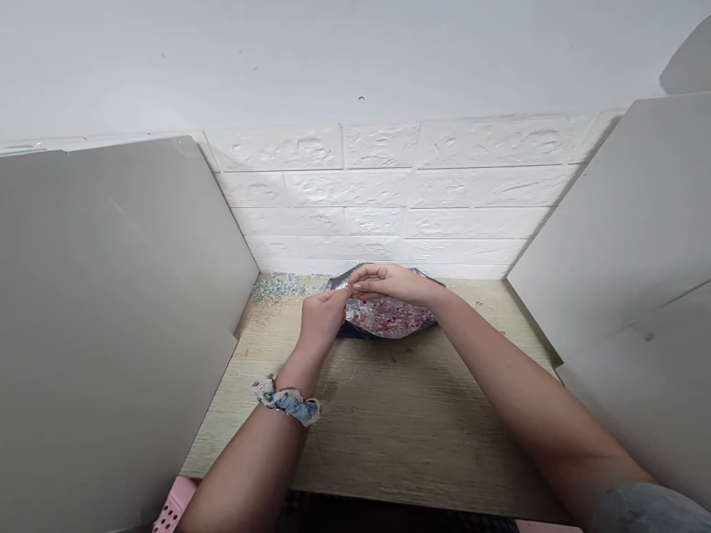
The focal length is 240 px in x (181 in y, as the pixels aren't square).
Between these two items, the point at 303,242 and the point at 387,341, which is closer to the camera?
the point at 387,341

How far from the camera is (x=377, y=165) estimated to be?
0.35 meters

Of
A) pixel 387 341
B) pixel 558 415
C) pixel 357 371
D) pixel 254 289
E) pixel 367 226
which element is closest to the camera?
pixel 558 415

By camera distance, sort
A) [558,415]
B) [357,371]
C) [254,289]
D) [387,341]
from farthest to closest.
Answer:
[254,289], [387,341], [357,371], [558,415]

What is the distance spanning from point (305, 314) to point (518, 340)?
0.34 meters

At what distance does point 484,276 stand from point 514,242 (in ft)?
0.35

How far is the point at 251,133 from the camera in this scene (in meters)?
0.32

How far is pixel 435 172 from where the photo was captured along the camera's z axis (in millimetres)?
358

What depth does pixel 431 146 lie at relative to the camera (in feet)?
1.08

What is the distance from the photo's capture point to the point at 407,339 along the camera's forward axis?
14.78 inches

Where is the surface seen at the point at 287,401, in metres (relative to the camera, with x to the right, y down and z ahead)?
(-0.064, 0.168, 0.216)

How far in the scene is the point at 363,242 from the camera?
0.46 metres

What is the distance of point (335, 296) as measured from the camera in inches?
11.41

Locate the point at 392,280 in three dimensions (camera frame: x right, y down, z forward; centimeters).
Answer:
(4.6, 2.3, 30.4)

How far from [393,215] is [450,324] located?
24.7 cm

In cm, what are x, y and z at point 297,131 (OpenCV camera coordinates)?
(-7.9, -24.2, 31.5)

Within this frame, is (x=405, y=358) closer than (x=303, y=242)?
Yes

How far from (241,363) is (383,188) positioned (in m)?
0.41

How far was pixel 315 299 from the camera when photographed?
0.958 ft

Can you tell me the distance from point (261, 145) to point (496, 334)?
440 millimetres

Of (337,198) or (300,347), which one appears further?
(337,198)

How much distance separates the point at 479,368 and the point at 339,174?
37.8 cm

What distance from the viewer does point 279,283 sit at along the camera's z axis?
49.3 centimetres
